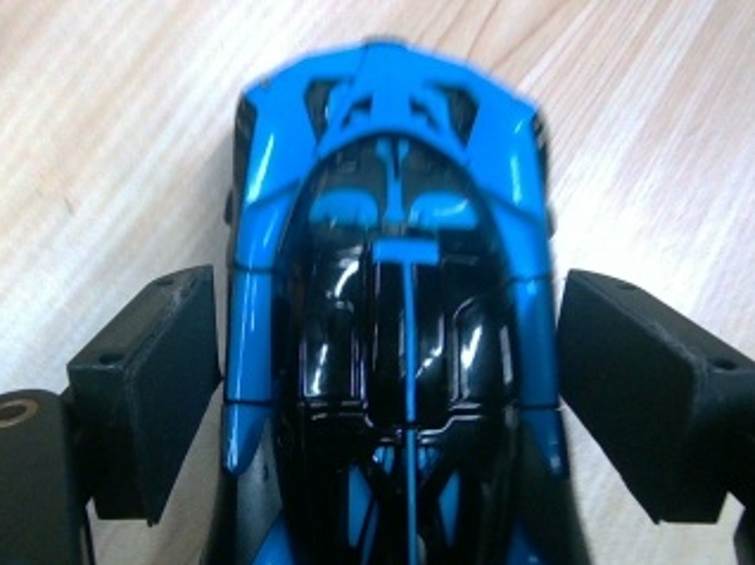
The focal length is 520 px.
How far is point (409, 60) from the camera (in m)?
0.118
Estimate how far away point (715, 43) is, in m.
0.149
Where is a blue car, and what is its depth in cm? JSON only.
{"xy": [392, 454], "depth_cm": 7.3}
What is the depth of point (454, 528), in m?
0.072
